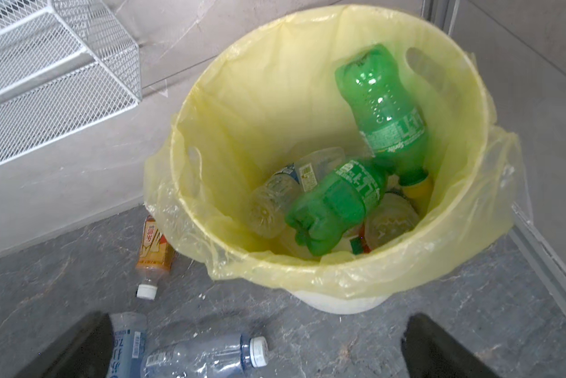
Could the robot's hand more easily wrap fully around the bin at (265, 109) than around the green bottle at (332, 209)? No.
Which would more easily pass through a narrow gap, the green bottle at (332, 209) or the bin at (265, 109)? The green bottle.
